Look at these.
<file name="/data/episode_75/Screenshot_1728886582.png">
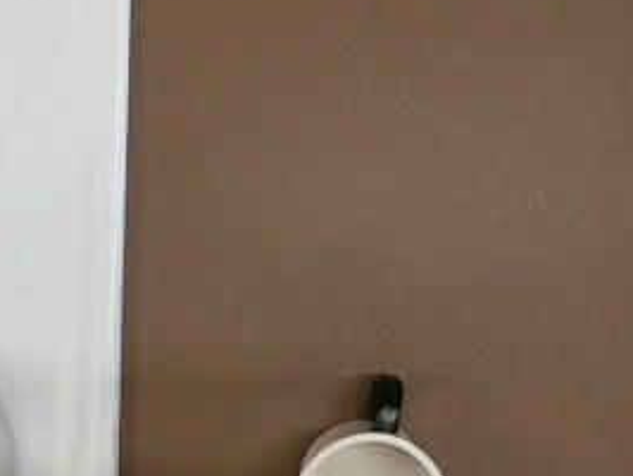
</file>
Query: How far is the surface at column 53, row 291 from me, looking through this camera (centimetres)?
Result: 63.2 centimeters.
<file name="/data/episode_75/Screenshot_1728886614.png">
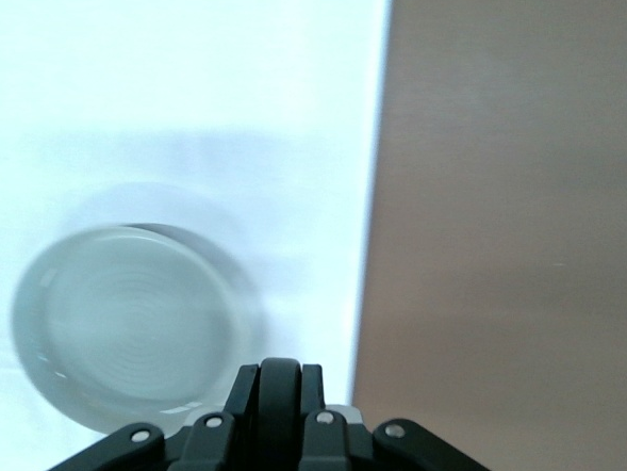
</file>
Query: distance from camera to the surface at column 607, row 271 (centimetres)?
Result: 32.0 centimeters.
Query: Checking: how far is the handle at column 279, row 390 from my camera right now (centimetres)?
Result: 13.5 centimeters.
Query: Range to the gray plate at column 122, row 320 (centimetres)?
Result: 33.5 centimeters.
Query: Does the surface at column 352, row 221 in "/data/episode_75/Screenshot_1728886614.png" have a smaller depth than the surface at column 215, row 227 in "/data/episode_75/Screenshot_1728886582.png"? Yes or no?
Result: Yes.
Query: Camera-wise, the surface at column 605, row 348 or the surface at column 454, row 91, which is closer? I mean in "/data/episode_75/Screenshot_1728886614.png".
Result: The surface at column 454, row 91.
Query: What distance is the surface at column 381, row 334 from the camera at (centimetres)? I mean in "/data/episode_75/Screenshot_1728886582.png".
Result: 63.0 centimeters.
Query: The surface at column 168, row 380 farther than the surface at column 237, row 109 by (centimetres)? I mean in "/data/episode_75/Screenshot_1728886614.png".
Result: 5.8 centimeters.
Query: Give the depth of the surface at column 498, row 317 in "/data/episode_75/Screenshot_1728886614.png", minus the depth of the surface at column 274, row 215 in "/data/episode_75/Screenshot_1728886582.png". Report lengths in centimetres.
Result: -30.1 centimeters.
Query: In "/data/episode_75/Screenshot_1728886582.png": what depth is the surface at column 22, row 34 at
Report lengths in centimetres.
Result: 63.8 centimeters.
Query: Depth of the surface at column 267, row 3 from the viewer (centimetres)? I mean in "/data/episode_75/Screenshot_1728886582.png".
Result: 63.7 centimeters.
